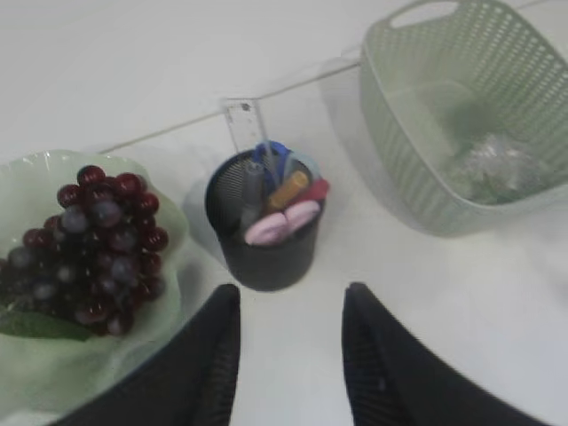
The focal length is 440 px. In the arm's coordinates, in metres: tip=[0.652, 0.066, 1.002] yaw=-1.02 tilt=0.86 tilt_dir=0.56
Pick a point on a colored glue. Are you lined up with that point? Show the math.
Colored glue: pixel (288, 188)
Spot straight below the gripper: (288, 391)
Offset right in the picture ≈ -0.002 m
Offset up in the picture ≈ 0.112 m
Picture right, in the arm's axes = (cos(yaw), sin(yaw)) = (cos(-1.02), sin(-1.02)) = (0.523, -0.852)
Picture up, in the arm's axes = (-sin(yaw), cos(yaw)) = (0.852, 0.523)
Move = offset right · picture right + offset up · picture up = -0.002 · (0.523, -0.852) + 0.112 · (0.852, 0.523) = (0.094, 0.060) m
New position = tip + move = (0.652, 0.066) + (0.094, 0.060) = (0.746, 0.126) m
Distance to move = √(0.094² + 0.060²) = 0.112 m
Lined up (within 0.02 m)? 0.112 ≥ 0.02, so no
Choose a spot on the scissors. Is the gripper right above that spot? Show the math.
Scissors: pixel (282, 223)
Spot straight below the gripper: (288, 391)
Offset right in the picture ≈ -0.005 m
Offset up in the picture ≈ 0.085 m
Picture right, in the arm's axes = (cos(yaw), sin(yaw)) = (cos(-1.02), sin(-1.02)) = (0.523, -0.852)
Picture up, in the arm's axes = (-sin(yaw), cos(yaw)) = (0.852, 0.523)
Move = offset right · picture right + offset up · picture up = -0.005 · (0.523, -0.852) + 0.085 · (0.852, 0.523) = (0.070, 0.049) m
New position = tip + move = (0.652, 0.066) + (0.070, 0.049) = (0.722, 0.115) m
Distance to move = √(0.070² + 0.049²) = 0.085 m
Lined up (within 0.02 m)? 0.085 ≥ 0.02, so no
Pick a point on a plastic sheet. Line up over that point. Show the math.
Plastic sheet: pixel (493, 163)
Spot straight below the gripper: (288, 391)
Offset right in the picture ≈ 0.179 m
Offset up in the picture ≈ 0.185 m
Picture right, in the arm's axes = (cos(yaw), sin(yaw)) = (cos(-1.02), sin(-1.02)) = (0.523, -0.852)
Picture up, in the arm's axes = (-sin(yaw), cos(yaw)) = (0.852, 0.523)
Move = offset right · picture right + offset up · picture up = 0.179 · (0.523, -0.852) + 0.185 · (0.852, 0.523) = (0.251, -0.056) m
New position = tip + move = (0.652, 0.066) + (0.251, -0.056) = (0.903, 0.010) m
Distance to move = √(0.251² + (-0.056)²) = 0.257 m
Lined up before moving (within 0.02 m)? 0.257 ≥ 0.02, so no
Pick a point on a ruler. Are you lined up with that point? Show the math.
Ruler: pixel (244, 124)
Spot straight below the gripper: (288, 391)
Offset right in the picture ≈ -0.048 m
Offset up in the picture ≈ 0.255 m
Picture right, in the arm's axes = (cos(yaw), sin(yaw)) = (cos(-1.02), sin(-1.02)) = (0.523, -0.852)
Picture up, in the arm's axes = (-sin(yaw), cos(yaw)) = (0.852, 0.523)
Move = offset right · picture right + offset up · picture up = -0.048 · (0.523, -0.852) + 0.255 · (0.852, 0.523) = (0.192, 0.174) m
New position = tip + move = (0.652, 0.066) + (0.192, 0.174) = (0.844, 0.240) m
Distance to move = √(0.192² + 0.174²) = 0.259 m
Lined up (within 0.02 m)? 0.259 ≥ 0.02, so no
